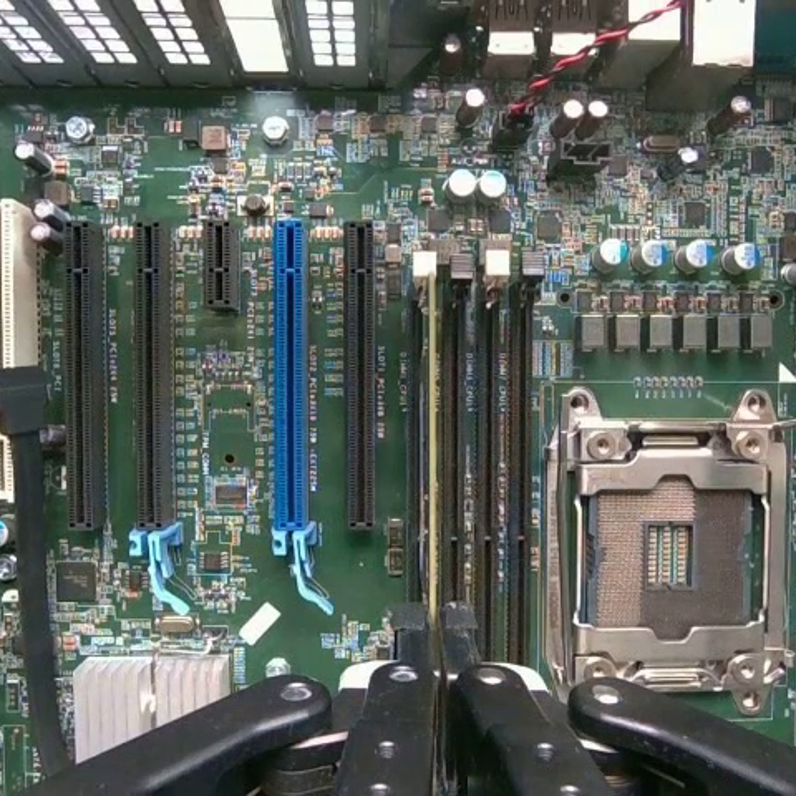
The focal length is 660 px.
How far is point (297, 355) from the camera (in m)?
0.192
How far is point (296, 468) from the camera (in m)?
0.193
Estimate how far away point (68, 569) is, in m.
0.198
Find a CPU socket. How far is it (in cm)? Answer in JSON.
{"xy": [665, 518], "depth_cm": 20.0}
